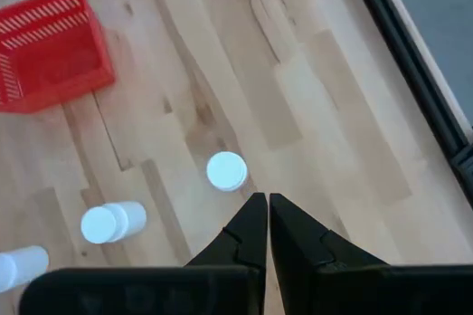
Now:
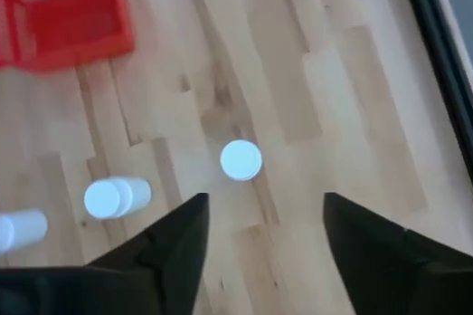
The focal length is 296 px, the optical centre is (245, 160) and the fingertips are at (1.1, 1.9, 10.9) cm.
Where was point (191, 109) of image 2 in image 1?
[175, 130]
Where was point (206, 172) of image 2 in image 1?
[196, 187]
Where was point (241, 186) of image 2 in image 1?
[230, 196]
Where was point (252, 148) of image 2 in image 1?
[236, 159]
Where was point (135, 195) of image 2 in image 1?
[130, 217]
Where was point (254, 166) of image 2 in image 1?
[240, 176]
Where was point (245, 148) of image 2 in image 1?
[229, 159]
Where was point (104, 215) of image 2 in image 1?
[102, 240]
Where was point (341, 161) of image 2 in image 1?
[324, 160]
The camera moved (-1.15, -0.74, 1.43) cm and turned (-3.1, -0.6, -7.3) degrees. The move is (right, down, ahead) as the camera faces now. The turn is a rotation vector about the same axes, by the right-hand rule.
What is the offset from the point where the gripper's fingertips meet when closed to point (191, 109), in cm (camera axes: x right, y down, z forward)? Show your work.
In image 1: (175, 130)
Lens distortion: small
Corrected for the turn = (175, 130) rotated by (3.1, 0.6, 7.3) degrees = (183, 105)
Shift in x = 183 - 191 = -8 px, too small to triangulate
Depth ~ 34.6 cm
Right of the camera = (x - centre x) * depth / focal length = (191 - 245) * 34.6 / 296 = -6.3 cm
Down from the camera = (y - centre y) * depth / focal length = (109 - 160) * 34.6 / 296 = -6.0 cm
Offset = (right, down, depth) - fingertips = (-6.3, -6.0, 34.6) - (1.1, 1.9, 10.9) = (-7.4, -7.9, 23.7) cm
Would the fingertips close on that exact spot? no
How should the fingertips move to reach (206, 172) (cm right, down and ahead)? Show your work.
In image 1: (196, 187)
Lens distortion: small
Corrected for the turn = (196, 187) rotated by (3.1, 0.6, 7.3) degrees = (197, 165)
Shift in x = 197 - 206 = -9 px, too small to triangulate
Depth ~ 33.9 cm
Right of the camera = (x - centre x) * depth / focal length = (206 - 245) * 33.9 / 296 = -4.5 cm
Down from the camera = (y - centre y) * depth / focal length = (172 - 160) * 33.9 / 296 = 1.4 cm
Offset = (right, down, depth) - fingertips = (-4.5, 1.4, 33.9) - (1.1, 1.9, 10.9) = (-5.6, -0.5, 23.0) cm
Would the fingertips close on that exact spot? no
